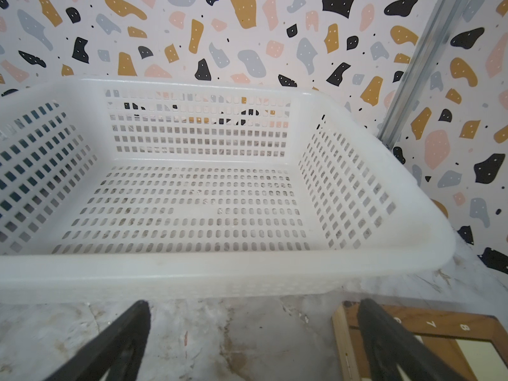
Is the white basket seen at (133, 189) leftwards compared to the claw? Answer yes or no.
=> Yes
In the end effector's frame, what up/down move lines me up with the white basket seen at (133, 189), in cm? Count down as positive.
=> 3.5
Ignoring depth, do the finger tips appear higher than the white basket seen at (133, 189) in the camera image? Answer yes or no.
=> No
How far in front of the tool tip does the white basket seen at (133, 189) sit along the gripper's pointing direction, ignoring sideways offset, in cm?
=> 18.0
